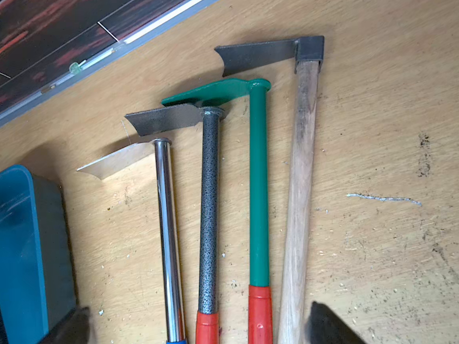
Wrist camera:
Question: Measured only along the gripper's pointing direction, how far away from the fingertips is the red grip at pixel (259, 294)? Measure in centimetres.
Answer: 13.6 centimetres.

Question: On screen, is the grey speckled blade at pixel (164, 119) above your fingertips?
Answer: Yes.

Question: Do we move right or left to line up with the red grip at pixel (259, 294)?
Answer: Right.

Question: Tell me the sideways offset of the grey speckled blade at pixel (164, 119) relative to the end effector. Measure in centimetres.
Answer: Left by 3.9 centimetres.

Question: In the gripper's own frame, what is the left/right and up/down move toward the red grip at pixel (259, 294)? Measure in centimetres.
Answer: Right by 7.1 centimetres, then down by 15.0 centimetres.

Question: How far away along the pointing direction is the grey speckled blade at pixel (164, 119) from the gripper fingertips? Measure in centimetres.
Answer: 28.6 centimetres.

